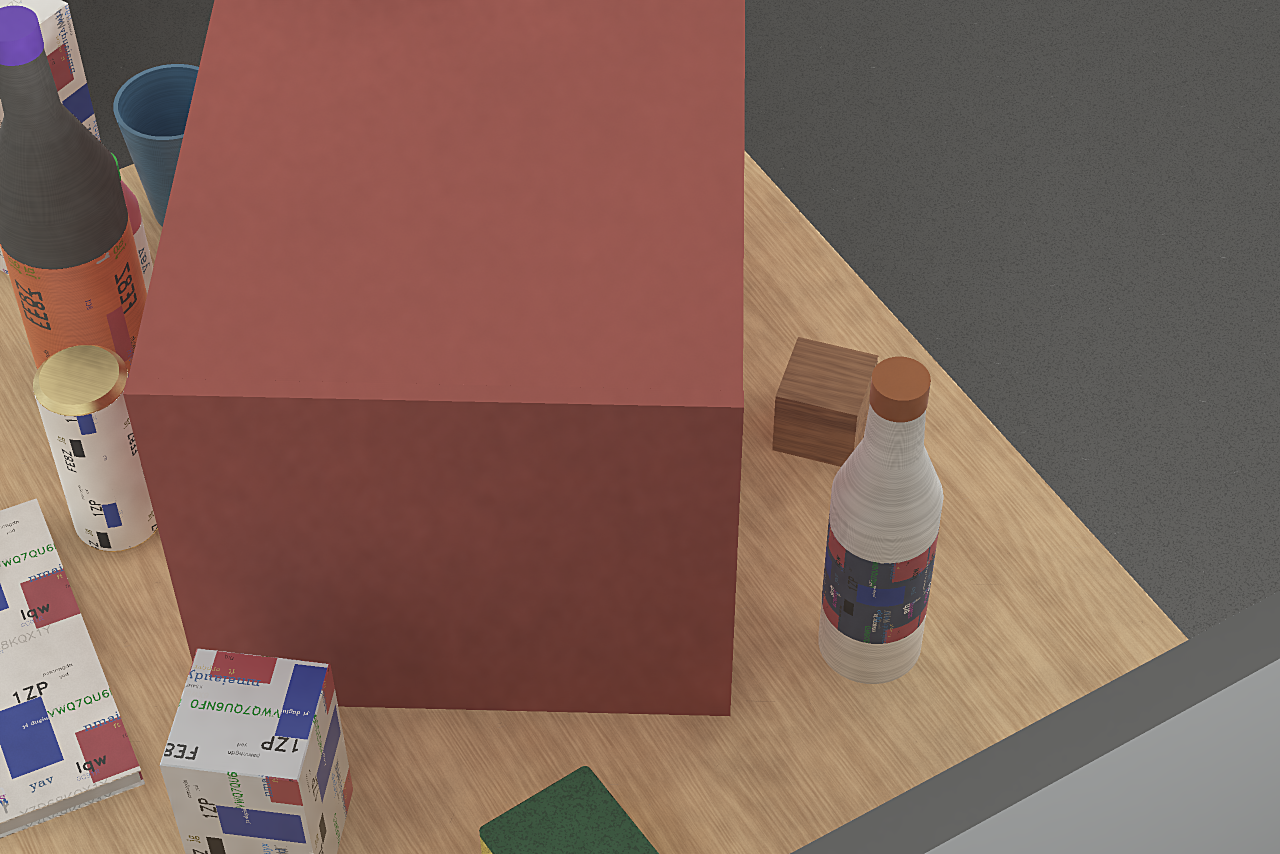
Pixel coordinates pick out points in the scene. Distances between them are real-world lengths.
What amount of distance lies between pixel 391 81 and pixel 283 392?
0.229 metres

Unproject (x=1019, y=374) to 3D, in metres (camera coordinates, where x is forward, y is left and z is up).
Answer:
(2.624, -0.419, 0.058)

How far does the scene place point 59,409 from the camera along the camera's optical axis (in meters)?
1.329

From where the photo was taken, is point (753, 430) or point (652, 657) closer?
point (652, 657)

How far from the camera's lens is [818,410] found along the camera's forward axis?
1437mm

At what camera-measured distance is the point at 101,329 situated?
142.0 cm

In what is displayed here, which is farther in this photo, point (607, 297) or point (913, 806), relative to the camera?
point (607, 297)

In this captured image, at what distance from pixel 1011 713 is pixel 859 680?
0.088 metres

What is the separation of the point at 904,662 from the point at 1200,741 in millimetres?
615

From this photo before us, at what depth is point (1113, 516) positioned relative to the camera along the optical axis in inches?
98.24

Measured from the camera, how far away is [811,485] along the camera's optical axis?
57.51 inches

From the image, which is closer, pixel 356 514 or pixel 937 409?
pixel 356 514

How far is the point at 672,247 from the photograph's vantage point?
3.996ft

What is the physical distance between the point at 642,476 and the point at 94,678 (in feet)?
1.217

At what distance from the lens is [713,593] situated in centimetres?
126.3

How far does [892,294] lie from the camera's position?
2704 millimetres

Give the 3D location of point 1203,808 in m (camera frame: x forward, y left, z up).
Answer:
(0.788, -0.187, -0.126)
